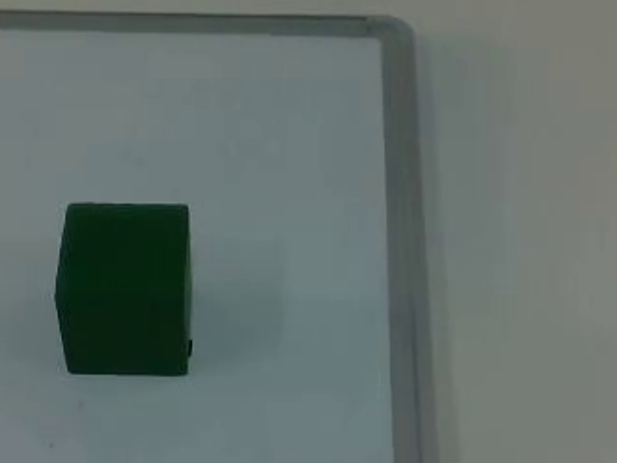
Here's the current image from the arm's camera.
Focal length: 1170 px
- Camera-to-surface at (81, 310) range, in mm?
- 429 mm
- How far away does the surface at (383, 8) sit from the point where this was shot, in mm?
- 642 mm
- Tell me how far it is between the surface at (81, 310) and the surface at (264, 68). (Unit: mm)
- 213 mm
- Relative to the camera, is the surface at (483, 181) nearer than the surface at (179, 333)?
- No
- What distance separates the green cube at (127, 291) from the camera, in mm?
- 423 mm
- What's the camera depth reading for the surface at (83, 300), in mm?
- 424 mm
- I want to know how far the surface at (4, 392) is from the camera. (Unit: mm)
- 454 mm
